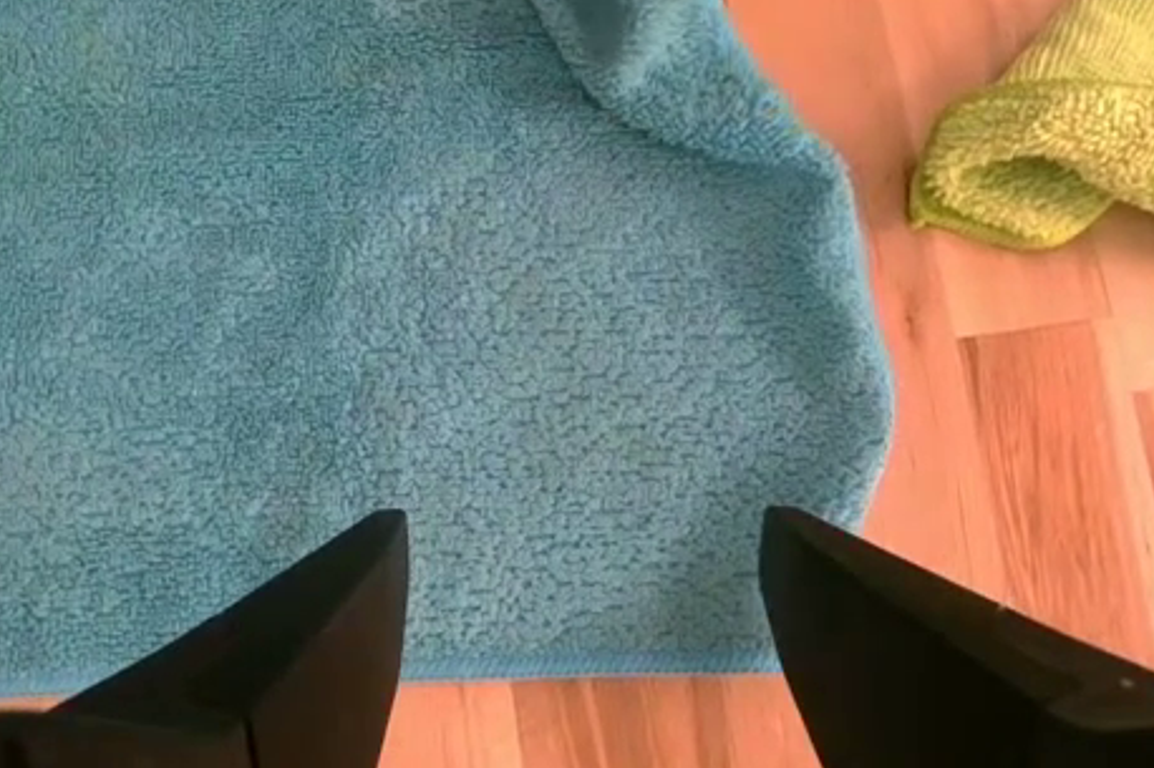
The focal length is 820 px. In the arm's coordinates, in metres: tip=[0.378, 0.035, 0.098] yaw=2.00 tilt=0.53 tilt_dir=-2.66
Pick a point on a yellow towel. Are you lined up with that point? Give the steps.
Yellow towel: at (1142, 114)
Going straight down, the gripper lands at: (574, 546)
Gap right in the picture ≈ 0.134 m
Gap up in the picture ≈ 0.100 m
Picture right, in the arm's axes = (cos(yaw), sin(yaw)) = (cos(2.00), sin(2.00)) = (-0.416, 0.909)
Picture up, in the arm's axes = (-sin(yaw), cos(yaw)) = (-0.909, -0.416)
Move = gap right × picture right + gap up × picture up = 0.134 × (-0.416, 0.909) + 0.100 × (-0.909, -0.416) = (-0.147, 0.080) m
Target = tip + move = (0.378, 0.035) + (-0.147, 0.080) = (0.231, 0.115) m
Distance to move = √((-0.147)² + 0.080²) = 0.167 m
Lined up (within 0.02 m)? 0.167 ≥ 0.02, so no
